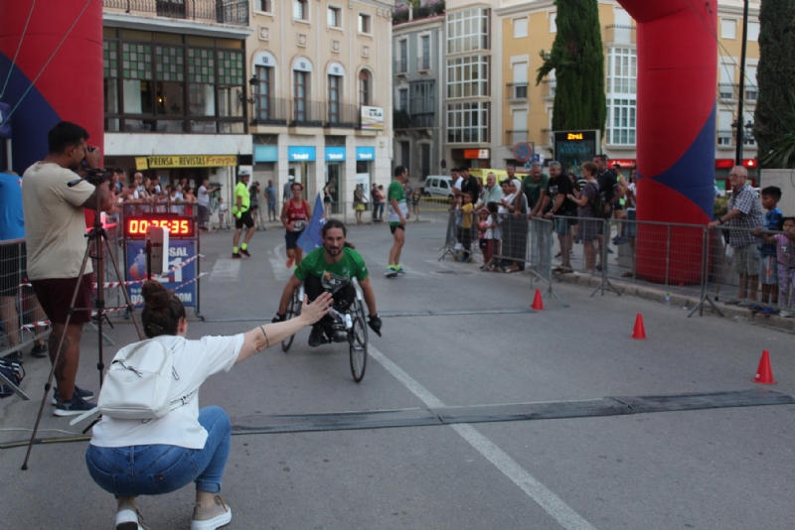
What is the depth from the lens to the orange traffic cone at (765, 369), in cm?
728.5
